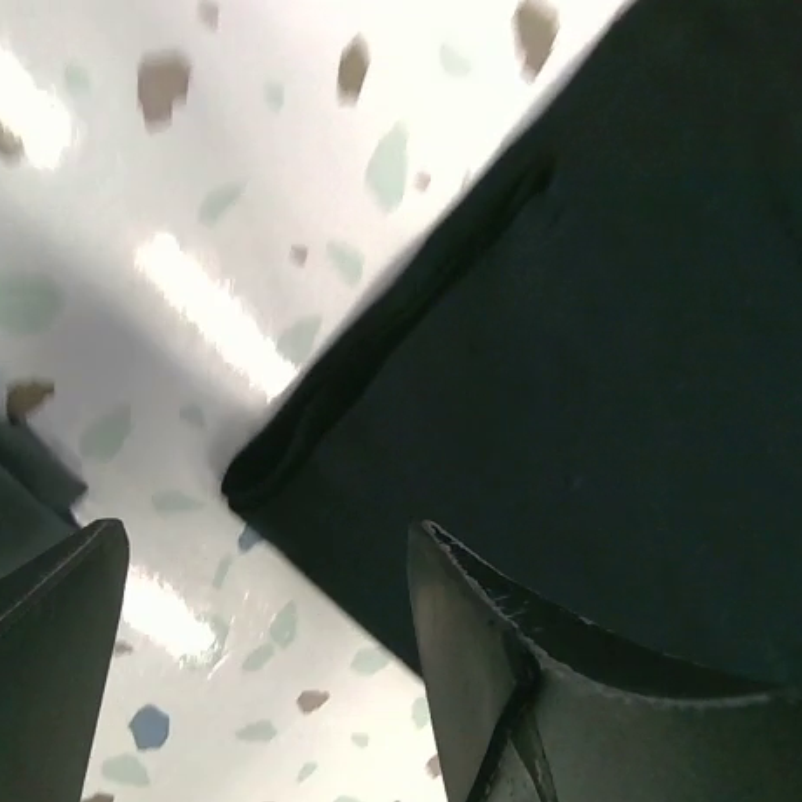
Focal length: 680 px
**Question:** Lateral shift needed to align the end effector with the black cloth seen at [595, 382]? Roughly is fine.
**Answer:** right: 11 cm

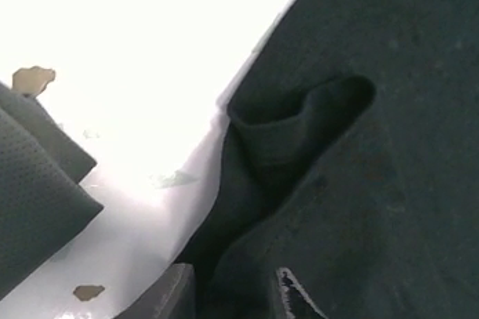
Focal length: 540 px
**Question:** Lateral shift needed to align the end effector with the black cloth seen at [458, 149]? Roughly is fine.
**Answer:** right: 9 cm

